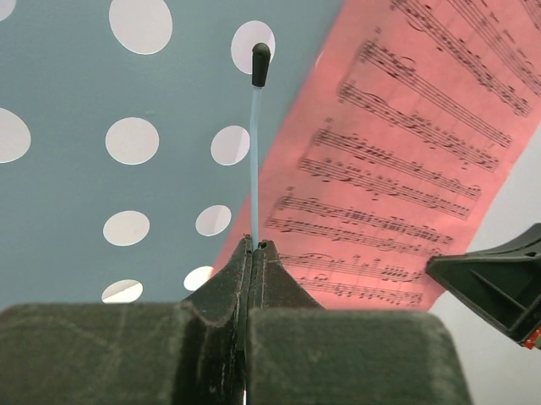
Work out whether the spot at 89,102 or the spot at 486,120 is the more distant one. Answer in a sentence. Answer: Depth comparison of the spot at 89,102 and the spot at 486,120: the farther is the spot at 486,120.
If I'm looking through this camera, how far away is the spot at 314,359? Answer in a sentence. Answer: In camera coordinates, the spot at 314,359 has a depth of 1.2 inches.
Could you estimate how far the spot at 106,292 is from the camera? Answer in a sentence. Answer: The camera's distance to the spot at 106,292 comes out to 7.0 inches.
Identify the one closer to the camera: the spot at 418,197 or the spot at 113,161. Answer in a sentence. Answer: Of the spot at 418,197 and the spot at 113,161, the shallower in depth is the spot at 113,161.
